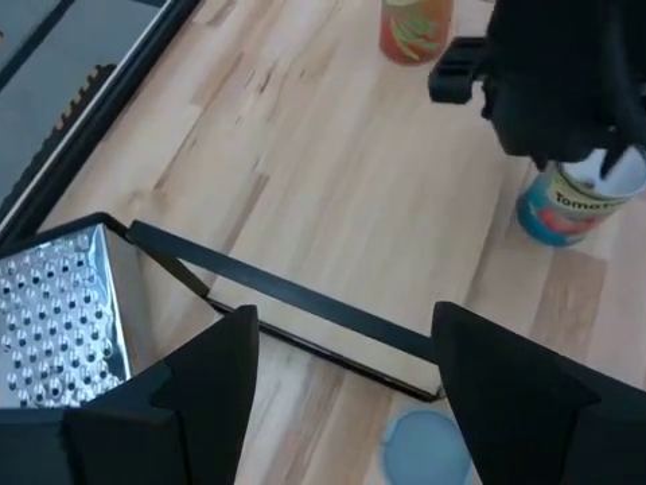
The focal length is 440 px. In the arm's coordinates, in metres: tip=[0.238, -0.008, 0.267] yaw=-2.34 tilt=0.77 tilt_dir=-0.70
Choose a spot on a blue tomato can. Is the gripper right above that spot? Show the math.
Blue tomato can: at (571, 200)
Going straight down, the gripper lands at: (342, 407)
Offset right in the image ~ 0.180 m
Offset up in the image ~ 0.140 m
Image right, in the arm's axes = (cos(yaw), sin(yaw)) = (cos(-2.34), sin(-2.34)) = (-0.696, -0.718)
Image up, in the arm's axes = (-sin(yaw), cos(yaw)) = (0.718, -0.696)
Move = offset right * image right + offset up * image up = 0.180 * (-0.696, -0.718) + 0.140 * (0.718, -0.696) = (-0.025, -0.227) m
New position = tip + move = (0.238, -0.008) + (-0.025, -0.227) = (0.213, -0.235) m
Distance to move = sqrt((-0.025)**2 + (-0.227)**2) = 0.228 m
Lined up (within 0.02 m)? 0.228 >= 0.02, so no
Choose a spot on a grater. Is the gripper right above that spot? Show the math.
Grater: at (62, 290)
Going straight down, the gripper lands at: (342, 407)
Offset right in the image ~ -0.228 m
Offset up in the image ~ 0.089 m
Image right, in the arm's axes = (cos(yaw), sin(yaw)) = (cos(-2.34), sin(-2.34)) = (-0.696, -0.718)
Image up, in the arm's axes = (-sin(yaw), cos(yaw)) = (0.718, -0.696)
Move = offset right * image right + offset up * image up = -0.228 * (-0.696, -0.718) + 0.089 * (0.718, -0.696) = (0.223, 0.102) m
New position = tip + move = (0.238, -0.008) + (0.223, 0.102) = (0.461, 0.094) m
Distance to move = sqrt(0.223**2 + 0.102**2) = 0.245 m
Lined up (within 0.02 m)? 0.245 >= 0.02, so no
